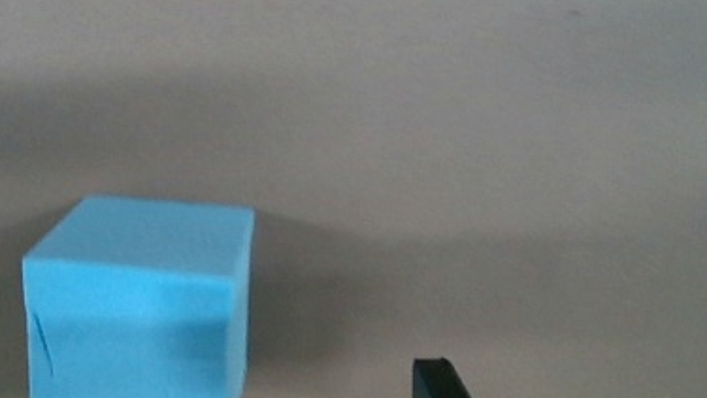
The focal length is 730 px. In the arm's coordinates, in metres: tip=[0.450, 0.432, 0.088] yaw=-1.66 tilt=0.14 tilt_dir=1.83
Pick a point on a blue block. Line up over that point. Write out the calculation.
Blue block: pixel (136, 283)
Spot straight below the gripper: (218, 326)
Gap right in the image ≈ -0.021 m
Gap up in the image ≈ 0.012 m
Image right, in the arm's axes = (cos(yaw), sin(yaw)) = (cos(-1.66), sin(-1.66)) = (-0.089, -0.996)
Image up, in the arm's axes = (-sin(yaw), cos(yaw)) = (0.996, -0.089)
Move = gap right × image right + gap up × image up = -0.021 × (-0.089, -0.996) + 0.012 × (0.996, -0.089) = (0.014, 0.020) m
Target = tip + move = (0.450, 0.432) + (0.014, 0.020) = (0.464, 0.452) m
Distance to move = √(0.014² + 0.020²) = 0.024 m
Lined up before the move (within 0.02 m)? 0.024 ≥ 0.02, so no
